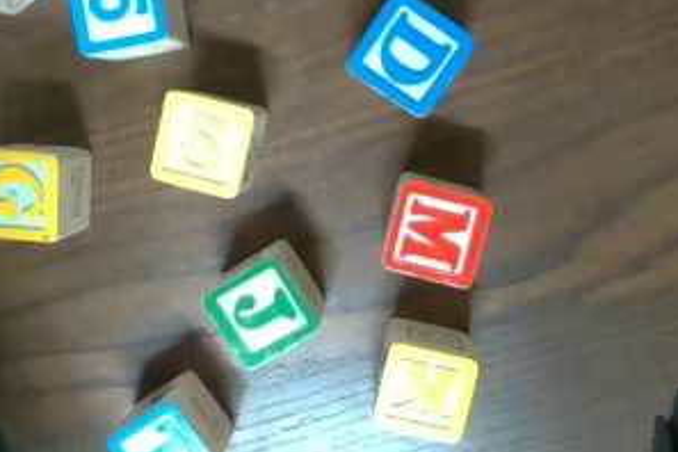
Can you estimate how wide the blue-lettered cube near [414, 46] actually is in millimeters? 30 millimetres
In this image, is the yellow cube near [213, 128] narrower than 50 millimetres? yes
what depth is the blue-lettered cube near [414, 46] at
Give it in millimeters. 233 millimetres
What's the depth to the yellow cube near [213, 128] in millimeters? 242 millimetres
